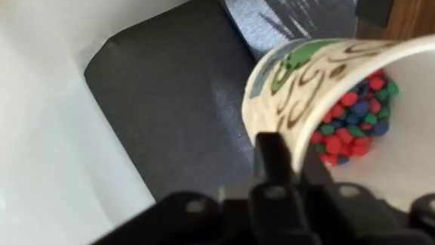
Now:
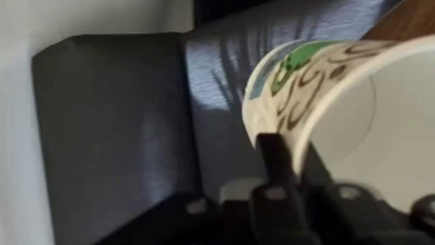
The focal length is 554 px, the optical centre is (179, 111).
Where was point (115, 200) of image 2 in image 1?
[214, 179]
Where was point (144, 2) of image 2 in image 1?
out of view
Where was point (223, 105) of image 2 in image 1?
[284, 43]
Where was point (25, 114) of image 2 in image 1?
[98, 130]
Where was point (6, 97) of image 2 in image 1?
[74, 121]
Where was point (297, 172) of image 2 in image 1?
on the gripper
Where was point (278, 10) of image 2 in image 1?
out of view
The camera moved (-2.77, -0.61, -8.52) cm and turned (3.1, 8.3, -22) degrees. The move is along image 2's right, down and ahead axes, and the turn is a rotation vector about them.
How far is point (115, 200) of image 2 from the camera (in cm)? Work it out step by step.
In image 1: (214, 179)
Lens distortion: small
Without the rotation = (214, 179) rotated by (-3.1, -8.3, 22) degrees = (101, 202)
Parallax in x = 101 - 115 = -14 px
Pixels from centre = 101 - 179 = -78 px
Depth = (focal length × move right - pixels from centre × move ahead) / parallax = (554 × (-2.77) - (-78) × (-8.52)) / (-14) = (-1534.58 - 664.56) / (-14) = -2199.14 / (-14) = 157.1 cm
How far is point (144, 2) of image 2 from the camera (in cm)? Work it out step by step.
In image 1: out of view, so can't triangulate
Estimated depth ≈ 207.7 cm
